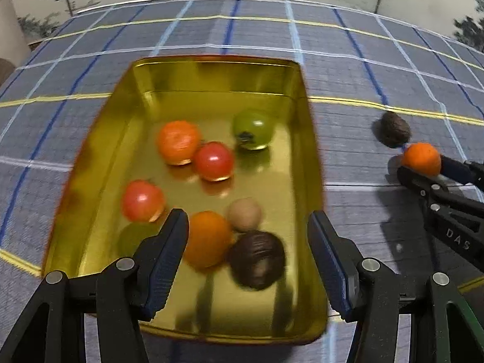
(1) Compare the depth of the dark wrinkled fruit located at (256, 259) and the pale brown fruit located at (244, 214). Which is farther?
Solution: the pale brown fruit
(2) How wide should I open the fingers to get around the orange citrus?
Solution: about 3.8 cm
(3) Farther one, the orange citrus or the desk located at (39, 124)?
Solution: the desk
